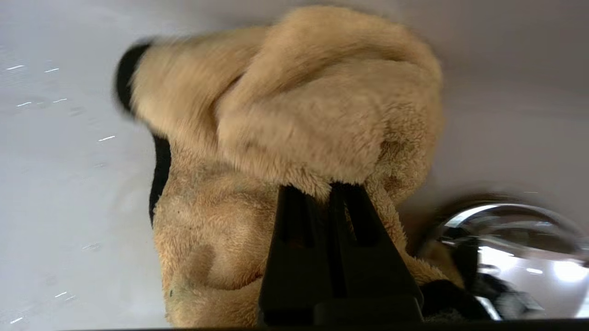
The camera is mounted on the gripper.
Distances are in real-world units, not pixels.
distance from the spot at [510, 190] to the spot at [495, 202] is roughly 7 millimeters
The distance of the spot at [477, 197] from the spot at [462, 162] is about 18 millimeters.
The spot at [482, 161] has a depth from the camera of 116 millimeters.
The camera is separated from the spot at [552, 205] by 117 millimeters.
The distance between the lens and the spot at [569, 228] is 119 millimeters.
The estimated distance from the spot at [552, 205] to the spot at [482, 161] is 34 millimeters.
